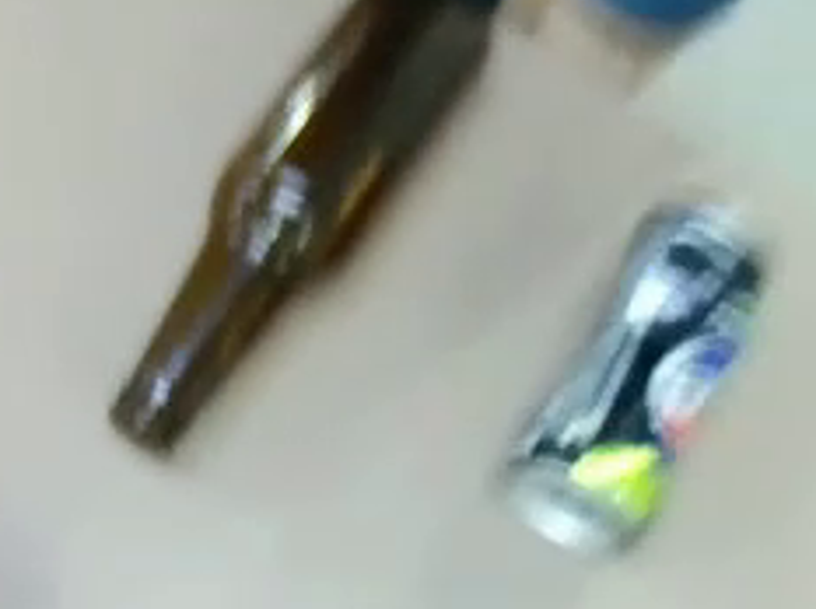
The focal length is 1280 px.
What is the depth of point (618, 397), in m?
0.410
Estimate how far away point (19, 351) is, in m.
0.433
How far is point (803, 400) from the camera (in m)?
0.467
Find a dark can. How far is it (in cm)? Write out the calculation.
Position in the image: (635, 383)
Endpoints: (553, 539), (727, 211)
Apparent size = √((727 - 553)² + (539 - 211)²) = 371 px
Physical size ≈ 12.8 cm
Depth = focal length · physical size / apparent size = 1280 · 12.8 / 371 = 44.2 cm
